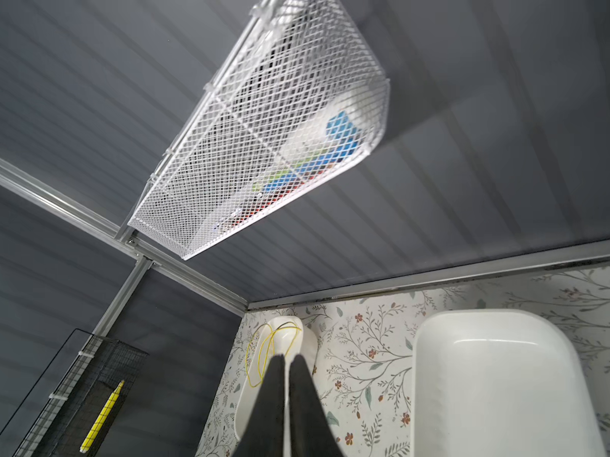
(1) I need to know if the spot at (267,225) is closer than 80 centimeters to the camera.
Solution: yes
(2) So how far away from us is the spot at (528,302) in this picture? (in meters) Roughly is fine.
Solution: I'd estimate 0.37 meters.
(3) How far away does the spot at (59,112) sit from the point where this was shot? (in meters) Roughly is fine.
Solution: The depth is 0.41 meters.
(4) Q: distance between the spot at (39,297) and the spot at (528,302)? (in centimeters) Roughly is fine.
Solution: Close to 99 centimeters.
